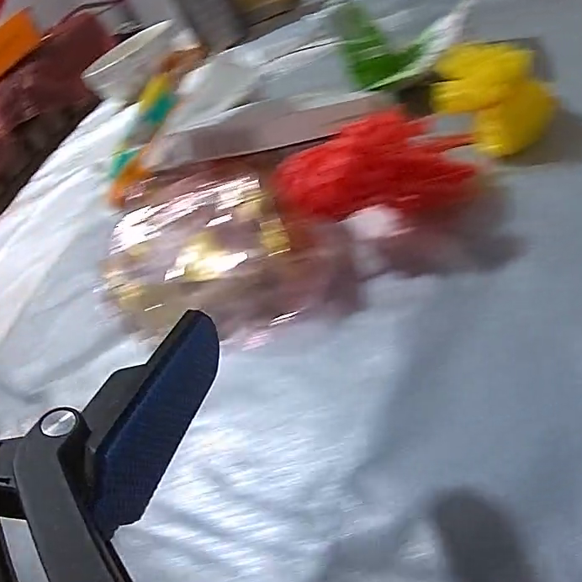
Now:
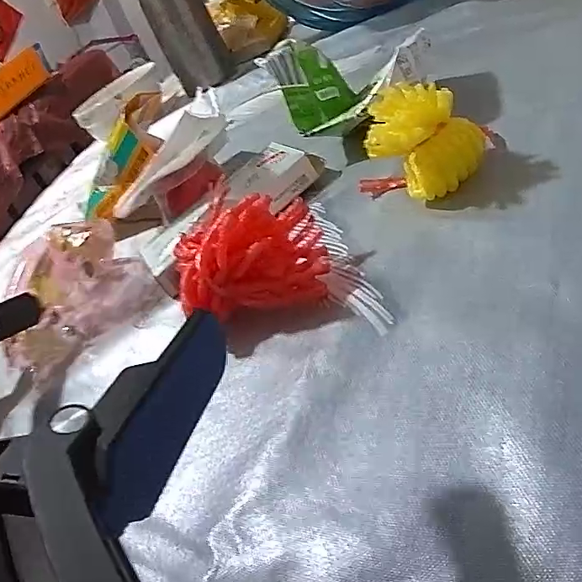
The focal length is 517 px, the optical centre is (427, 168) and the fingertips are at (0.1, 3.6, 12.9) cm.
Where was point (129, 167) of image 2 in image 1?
[161, 125]
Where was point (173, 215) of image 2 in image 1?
[218, 173]
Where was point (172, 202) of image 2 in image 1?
[214, 160]
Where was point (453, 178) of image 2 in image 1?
[527, 136]
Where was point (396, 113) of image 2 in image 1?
[472, 71]
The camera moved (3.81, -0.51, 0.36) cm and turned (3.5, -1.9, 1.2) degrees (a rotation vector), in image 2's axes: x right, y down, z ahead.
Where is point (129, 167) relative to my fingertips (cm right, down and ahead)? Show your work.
Same point in image 1: (161, 125)
Lens distortion: too large to triangulate
Depth ~ 28.9 cm
Right of the camera ~ -18.9 cm
Down from the camera ~ 0.0 cm
From the fingertips = (right, down, depth) - fingertips = (-18.9, 0.0, 28.9) - (0.1, 3.6, 12.9) = (-19.0, -3.6, 16.0) cm
Would the fingertips close on that exact spot? no
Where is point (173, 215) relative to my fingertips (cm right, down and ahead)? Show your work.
Same point in image 1: (218, 173)
Lens distortion: too large to triangulate
Depth ~ 25.9 cm
Right of the camera ~ -14.0 cm
Down from the camera ~ 2.6 cm
From the fingertips = (right, down, depth) - fingertips = (-14.0, 2.6, 25.9) - (0.1, 3.6, 12.9) = (-14.1, -1.0, 13.0) cm
Would the fingertips close on that exact spot? no
